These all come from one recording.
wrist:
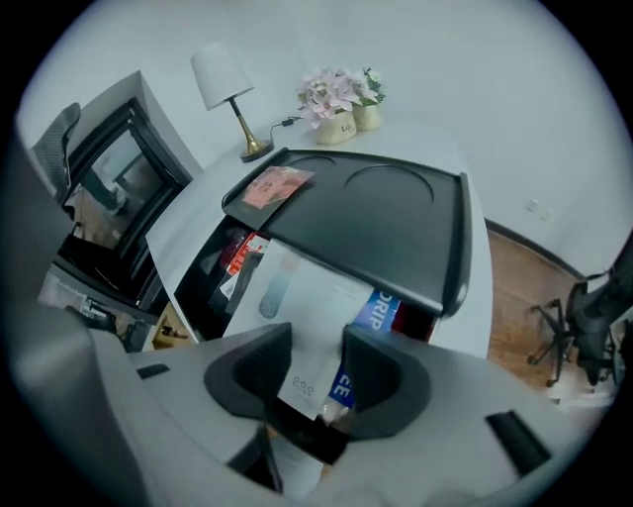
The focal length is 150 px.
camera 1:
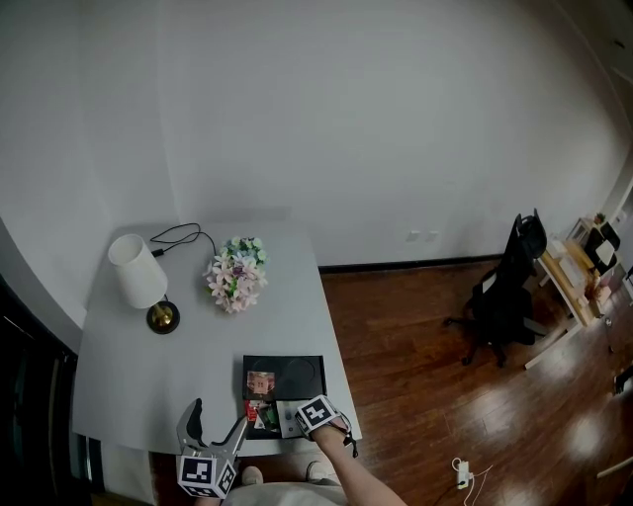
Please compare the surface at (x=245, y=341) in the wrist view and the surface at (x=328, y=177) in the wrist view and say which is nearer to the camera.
The surface at (x=245, y=341) in the wrist view
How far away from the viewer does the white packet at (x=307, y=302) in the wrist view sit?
4.4 in
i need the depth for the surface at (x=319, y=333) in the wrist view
4.1 in
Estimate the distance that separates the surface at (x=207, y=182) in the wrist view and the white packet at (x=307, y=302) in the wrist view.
24.0 in
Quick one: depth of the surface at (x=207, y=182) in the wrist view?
17.9 in
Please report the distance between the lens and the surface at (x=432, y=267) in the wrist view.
3.1 in
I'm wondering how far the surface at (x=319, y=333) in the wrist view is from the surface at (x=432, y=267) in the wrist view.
3.6 in
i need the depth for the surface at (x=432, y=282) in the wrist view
2.9 in
